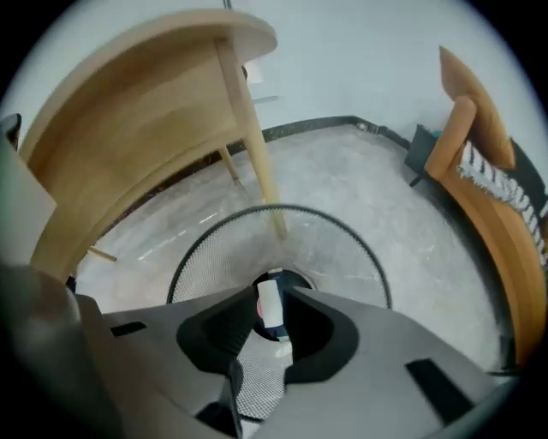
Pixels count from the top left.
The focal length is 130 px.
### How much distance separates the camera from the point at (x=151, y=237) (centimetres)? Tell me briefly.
The point at (x=151, y=237) lies at roughly 54.6 centimetres from the camera.

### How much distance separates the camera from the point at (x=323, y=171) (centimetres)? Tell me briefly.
The point at (x=323, y=171) lies at roughly 58.4 centimetres from the camera.

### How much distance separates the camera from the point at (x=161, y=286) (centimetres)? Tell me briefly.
The point at (x=161, y=286) lies at roughly 40.1 centimetres from the camera.

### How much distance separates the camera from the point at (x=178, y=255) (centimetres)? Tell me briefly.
The point at (x=178, y=255) lies at roughly 47.1 centimetres from the camera.

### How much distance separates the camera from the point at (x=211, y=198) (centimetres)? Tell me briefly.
The point at (x=211, y=198) lies at roughly 62.6 centimetres from the camera.

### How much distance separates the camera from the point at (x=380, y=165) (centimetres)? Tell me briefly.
The point at (x=380, y=165) lies at roughly 58.9 centimetres from the camera.

